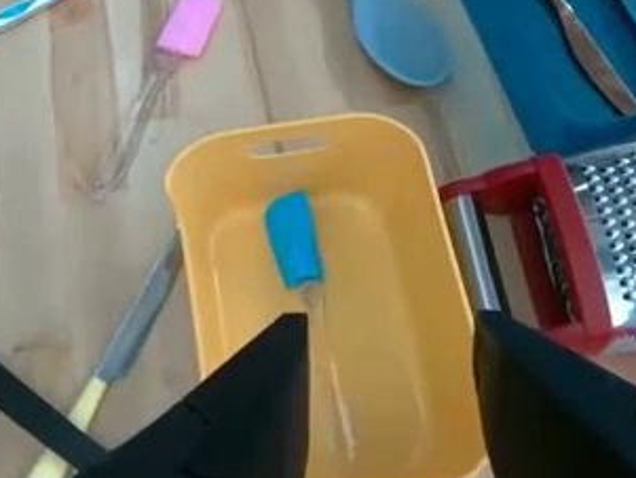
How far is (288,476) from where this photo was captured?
0.09 meters

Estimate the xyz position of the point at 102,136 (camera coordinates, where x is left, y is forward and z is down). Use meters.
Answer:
(0.144, 0.464, -0.069)

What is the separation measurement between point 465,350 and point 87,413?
0.21 m

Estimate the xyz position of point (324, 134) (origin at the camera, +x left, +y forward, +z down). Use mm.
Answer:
(-4, 403, -61)

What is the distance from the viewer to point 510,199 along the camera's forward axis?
0.42 m

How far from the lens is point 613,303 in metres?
0.35

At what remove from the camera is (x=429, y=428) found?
394 mm

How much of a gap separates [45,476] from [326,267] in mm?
196

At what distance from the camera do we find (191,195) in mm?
392

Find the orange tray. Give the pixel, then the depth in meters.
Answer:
(394, 447), 0.393 meters

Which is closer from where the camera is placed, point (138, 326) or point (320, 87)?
point (138, 326)

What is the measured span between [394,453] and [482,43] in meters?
0.30

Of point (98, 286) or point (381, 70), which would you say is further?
point (381, 70)

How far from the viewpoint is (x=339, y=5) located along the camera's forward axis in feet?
1.69

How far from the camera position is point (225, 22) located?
50.3 centimetres

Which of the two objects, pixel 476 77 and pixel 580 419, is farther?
pixel 476 77

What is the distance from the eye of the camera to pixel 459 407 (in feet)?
1.19

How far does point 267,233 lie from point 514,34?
216mm
